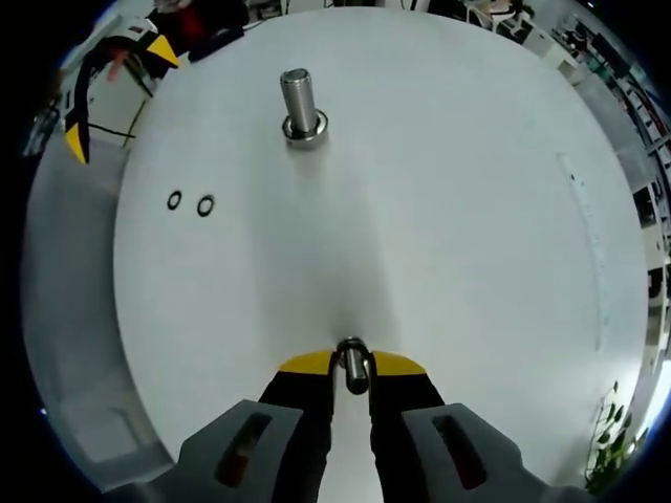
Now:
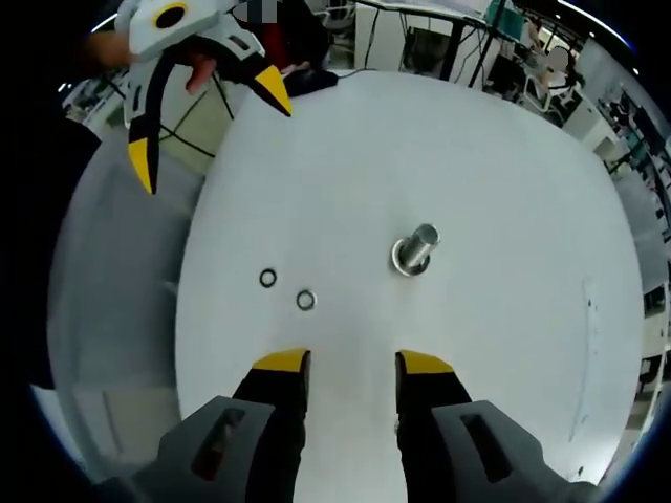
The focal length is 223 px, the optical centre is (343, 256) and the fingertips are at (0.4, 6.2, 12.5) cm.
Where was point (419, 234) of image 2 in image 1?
[284, 76]
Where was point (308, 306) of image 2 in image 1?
[208, 210]
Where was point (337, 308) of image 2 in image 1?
[236, 206]
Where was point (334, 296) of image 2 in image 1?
[234, 194]
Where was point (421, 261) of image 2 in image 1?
[314, 125]
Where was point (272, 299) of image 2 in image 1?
[179, 218]
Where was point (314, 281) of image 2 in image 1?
[214, 187]
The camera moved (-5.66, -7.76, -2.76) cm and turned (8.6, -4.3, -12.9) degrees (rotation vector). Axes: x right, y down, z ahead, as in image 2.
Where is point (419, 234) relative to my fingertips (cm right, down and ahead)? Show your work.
In image 1: (284, 76)
Lens distortion: too large to triangulate
Estimated depth ≈ 14.5 cm
Right of the camera ≈ 5.2 cm
Down from the camera ≈ -1.5 cm
From the fingertips = (right, down, depth) - fingertips = (5.2, -1.5, 14.5) - (0.4, 6.2, 12.5) = (4.8, -7.7, 2.0) cm
Between the fingers? no
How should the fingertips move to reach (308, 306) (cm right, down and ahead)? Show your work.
In image 1: (208, 210)
Lens distortion: too large to triangulate
Estimated depth ≈ 19.5 cm
Right of the camera = (x - centre x) * depth / focal length = (308 - 343) * 19.5 / 223 = -3.1 cm
Down from the camera = (y - centre y) * depth / focal length = (306 - 256) * 19.5 / 223 = 4.4 cm
From the fingertips = (right, down, depth) - fingertips = (-3.1, 4.4, 19.5) - (0.4, 6.2, 12.5) = (-3.5, -1.8, 7.0) cm
Between the fingers? no
